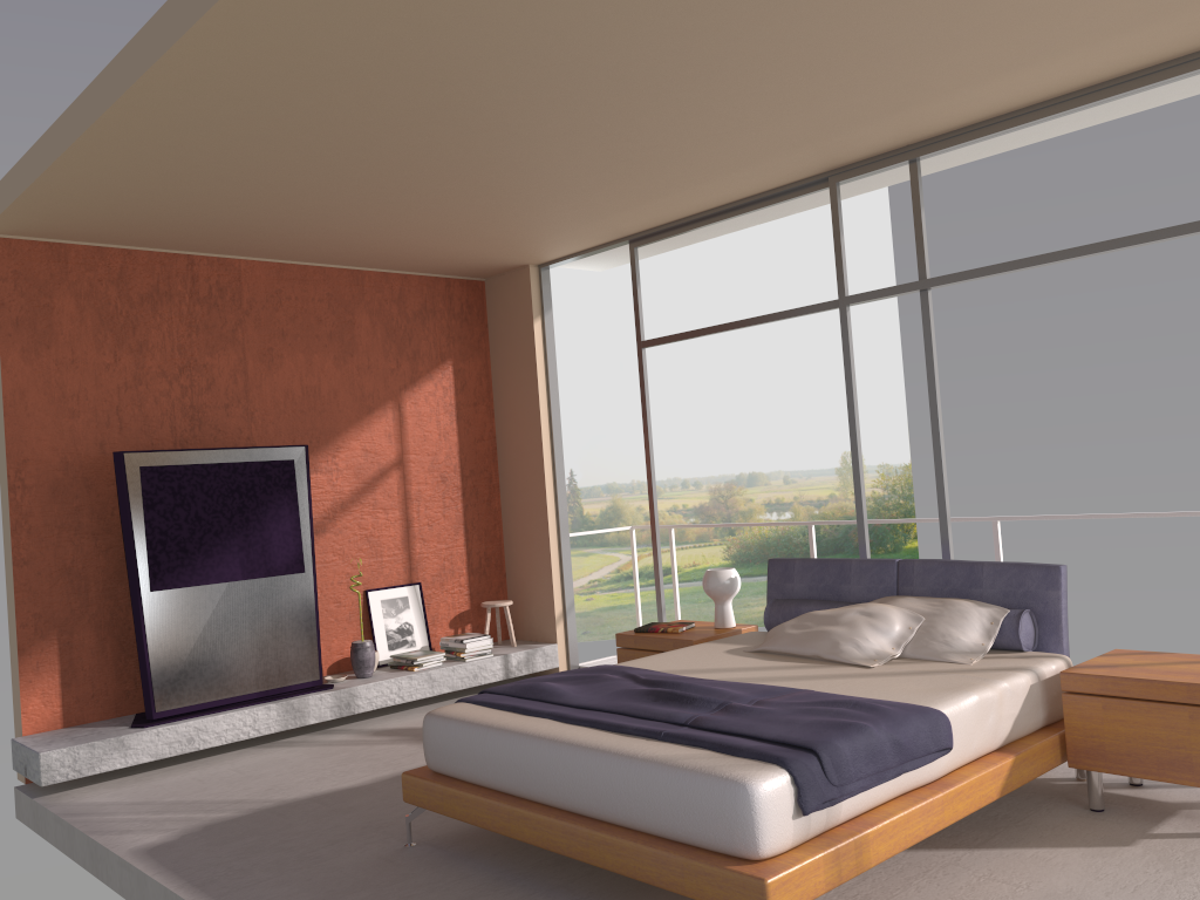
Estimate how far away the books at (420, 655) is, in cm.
728.3
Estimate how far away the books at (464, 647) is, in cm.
753.2
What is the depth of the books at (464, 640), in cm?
753.8
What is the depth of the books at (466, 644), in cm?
753.3
